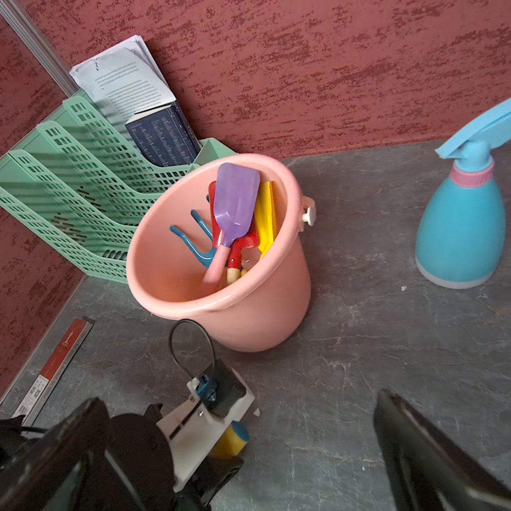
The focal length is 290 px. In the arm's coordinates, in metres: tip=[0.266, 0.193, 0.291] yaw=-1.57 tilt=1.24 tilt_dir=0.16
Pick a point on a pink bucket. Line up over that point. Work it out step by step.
Pink bucket: at (253, 313)
Going straight down, the gripper lands at: (356, 492)
Error right in the image ≈ -0.051 m
Error up in the image ≈ 0.126 m
Image right, in the arm's axes = (cos(yaw), sin(yaw)) = (cos(-1.57), sin(-1.57)) = (0.001, -1.000)
Image up, in the arm's axes = (-sin(yaw), cos(yaw)) = (1.000, 0.001)
Move = error right * image right + error up * image up = -0.051 * (0.001, -1.000) + 0.126 * (1.000, 0.001) = (0.126, 0.051) m
Goal = tip + move = (0.266, 0.193) + (0.126, 0.051) = (0.392, 0.244) m
Length of the move = sqrt(0.126^2 + 0.051^2) = 0.136 m
Already lined up (within 0.02 m)? 0.136 >= 0.02, so no
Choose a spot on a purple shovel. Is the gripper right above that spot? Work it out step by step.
Purple shovel: at (239, 179)
Going straight down, the gripper lands at: (356, 492)
Error right in the image ≈ -0.050 m
Error up in the image ≈ 0.286 m
Image right, in the arm's axes = (cos(yaw), sin(yaw)) = (cos(-1.57), sin(-1.57)) = (0.001, -1.000)
Image up, in the arm's axes = (-sin(yaw), cos(yaw)) = (1.000, 0.001)
Move = error right * image right + error up * image up = -0.050 * (0.001, -1.000) + 0.286 * (1.000, 0.001) = (0.286, 0.050) m
Goal = tip + move = (0.266, 0.193) + (0.286, 0.050) = (0.552, 0.243) m
Length of the move = sqrt(0.286^2 + 0.050^2) = 0.290 m
Lined up (within 0.02 m)? 0.290 >= 0.02, so no
